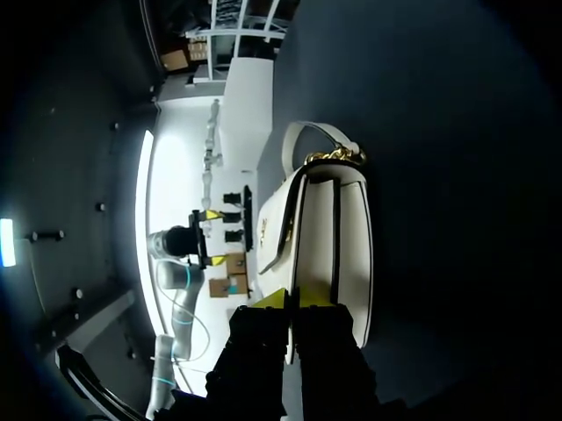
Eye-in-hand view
Tell me how far into the scene the spot at pixel (147, 229) sits, measured from the camera. Reply in plain English.
=> Roughly 8.1 ft.
Tell me: the bag at (325, 228) or the spot at pixel (178, 186), which is nearer the camera? Reply in plain English.
=> The bag at (325, 228), it seems.
Depth of the spot at pixel (297, 194) from the viewer? Reply in plain English.
=> Maybe 0.4 ft.
Work out how far the spot at pixel (229, 151) is from the camera's viewpoint. Reply in plain English.
=> About 1.8 ft.
Tell me how far into the scene the spot at pixel (138, 264) sits, measured from the camera. Reply in plain English.
=> 8.0 ft from the camera.
How far into the scene is the spot at pixel (154, 153), counting from the camera? Reply in plain English.
=> The camera is 8.3 ft from the spot at pixel (154, 153).
camera to the spot at pixel (175, 83) distance pls
Reply in plain English.
=> Maybe 7.9 ft.
